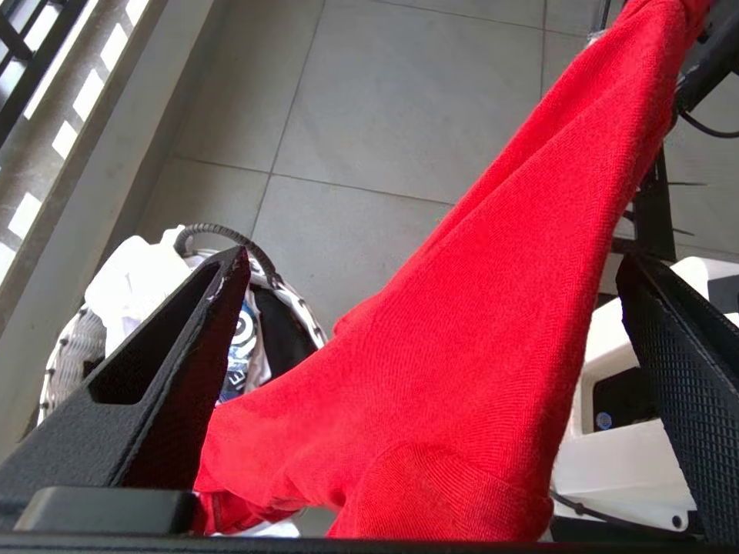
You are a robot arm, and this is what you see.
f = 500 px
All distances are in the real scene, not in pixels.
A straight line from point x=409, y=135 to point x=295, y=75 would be 33.2 cm long.
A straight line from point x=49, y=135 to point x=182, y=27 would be 43.8 cm long.
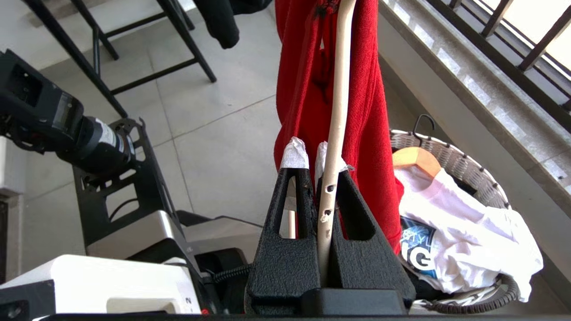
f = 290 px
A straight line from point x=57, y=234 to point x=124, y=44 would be 93.1 cm long.
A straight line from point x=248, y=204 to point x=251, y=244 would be 32.5 cm long.
